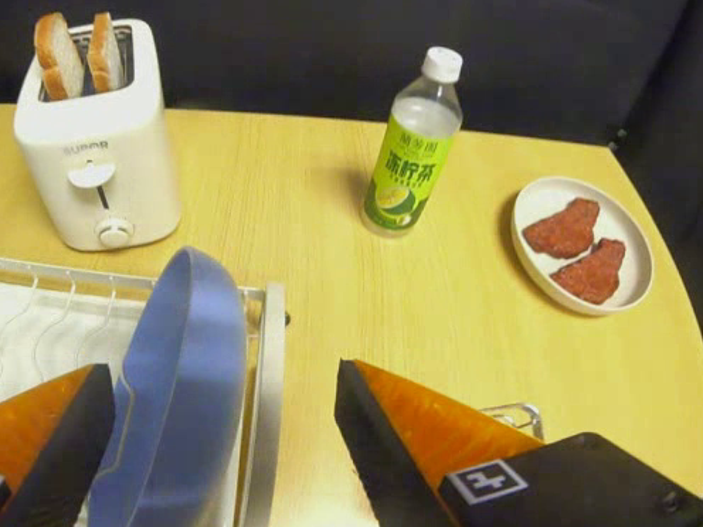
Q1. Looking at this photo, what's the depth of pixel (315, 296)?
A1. 41.6 cm

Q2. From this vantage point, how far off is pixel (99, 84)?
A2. 30.2 cm

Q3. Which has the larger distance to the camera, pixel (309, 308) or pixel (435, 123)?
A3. pixel (309, 308)

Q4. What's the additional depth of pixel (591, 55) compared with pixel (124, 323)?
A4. 28.1 cm

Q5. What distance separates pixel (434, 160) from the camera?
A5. 37.7 cm

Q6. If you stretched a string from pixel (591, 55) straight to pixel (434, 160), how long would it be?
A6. 51.2 cm

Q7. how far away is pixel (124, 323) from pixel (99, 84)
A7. 23.0 cm

